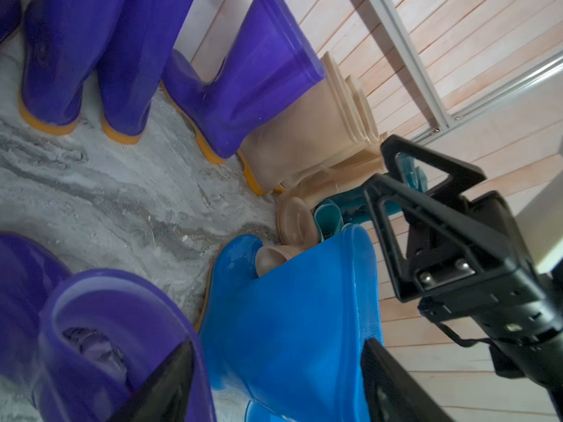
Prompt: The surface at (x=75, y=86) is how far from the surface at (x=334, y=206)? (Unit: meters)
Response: Approximately 0.534m

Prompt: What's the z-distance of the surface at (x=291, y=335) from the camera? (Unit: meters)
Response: Approximately 0.217m

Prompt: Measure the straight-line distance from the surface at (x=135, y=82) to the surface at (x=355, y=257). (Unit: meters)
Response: Approximately 0.319m

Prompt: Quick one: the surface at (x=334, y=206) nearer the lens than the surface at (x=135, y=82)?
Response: No

